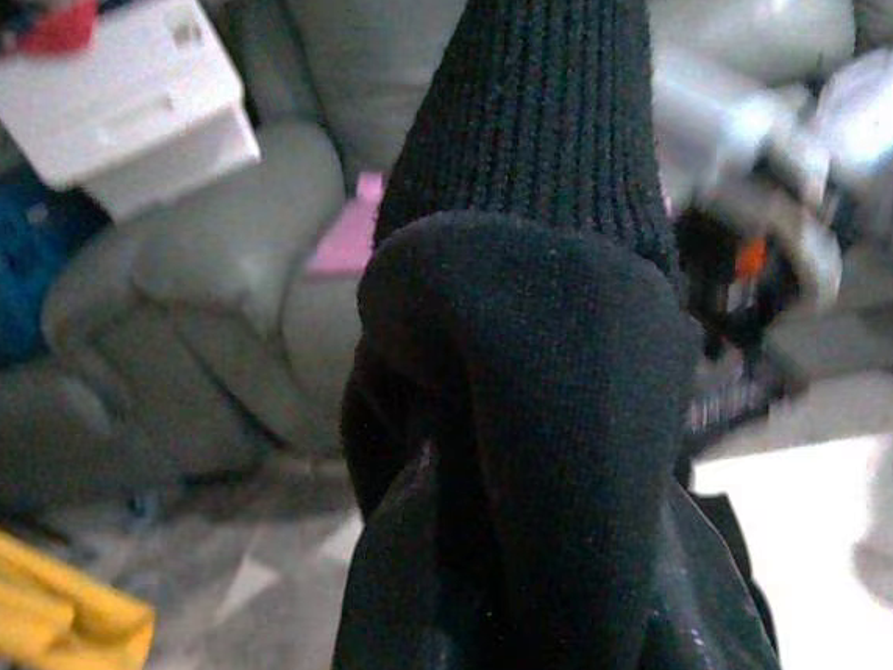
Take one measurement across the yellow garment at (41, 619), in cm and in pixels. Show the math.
Actual span ≈ 13.1 cm
Endpoints: (20, 662), (68, 567)
Apparent span = √((68 − 20)² + (662 − 567)²) = 106 px
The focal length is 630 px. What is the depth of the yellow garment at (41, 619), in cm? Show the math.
Depth = focal length × actual span ÷ apparent span = 630 × 13.1 ÷ 106 = 77.9 cm
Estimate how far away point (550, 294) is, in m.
0.06
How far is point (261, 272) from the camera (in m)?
0.96
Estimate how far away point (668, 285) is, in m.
0.06
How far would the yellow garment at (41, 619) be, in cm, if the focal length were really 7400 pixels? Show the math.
Depth = focal length × actual span ÷ apparent span = 7400 × 13.1 ÷ 106 = 914.5 cm
